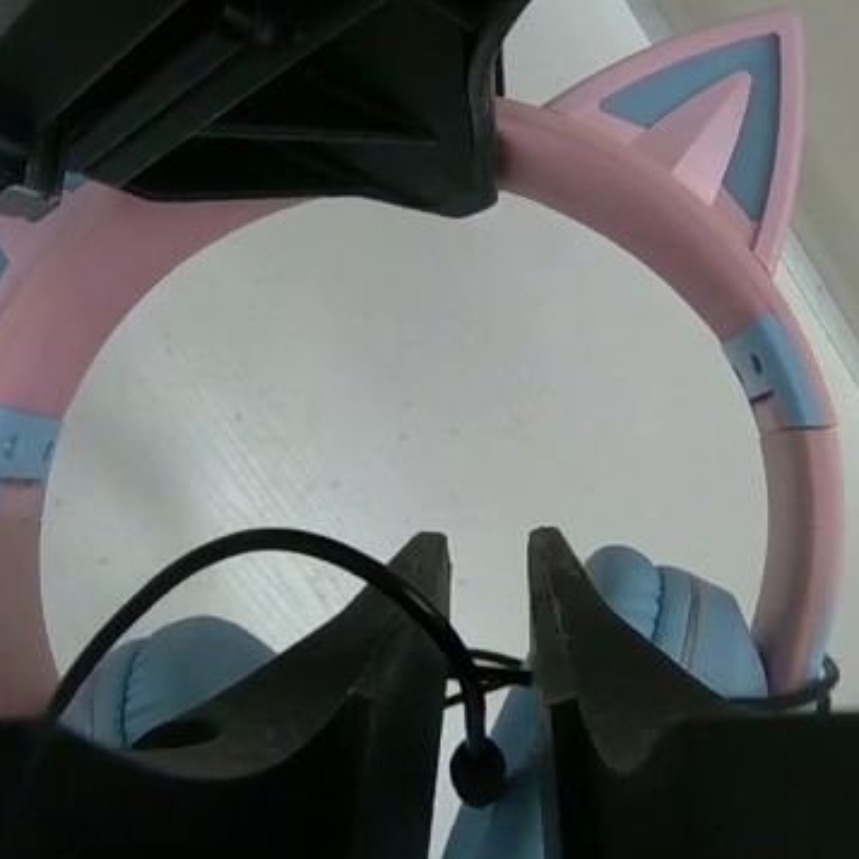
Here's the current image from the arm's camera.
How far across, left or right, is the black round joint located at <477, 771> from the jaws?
Around 0.2 centimeters to the left.
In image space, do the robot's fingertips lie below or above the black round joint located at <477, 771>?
In the 2D image, the robot's fingertips are above the black round joint located at <477, 771>.
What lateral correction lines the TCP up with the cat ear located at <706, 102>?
Roughly 4.0 centimeters to the right for the cat ear located at <706, 102>.
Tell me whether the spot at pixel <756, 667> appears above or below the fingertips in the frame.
The spot at pixel <756, 667> appears below the fingertips in the frame.
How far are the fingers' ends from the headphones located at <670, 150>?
About 8.3 centimeters.
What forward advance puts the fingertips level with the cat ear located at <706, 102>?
8.0 centimeters forward.
